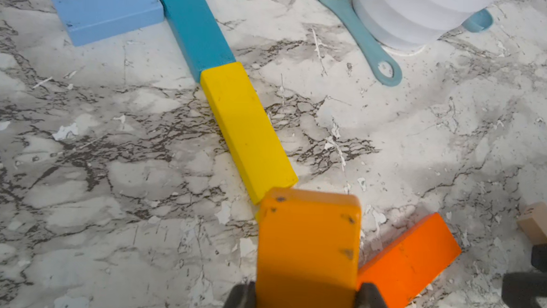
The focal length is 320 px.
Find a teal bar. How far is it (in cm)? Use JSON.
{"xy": [191, 22], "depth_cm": 22.6}
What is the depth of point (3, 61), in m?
0.188
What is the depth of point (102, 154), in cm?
18.4
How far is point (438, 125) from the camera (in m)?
0.283
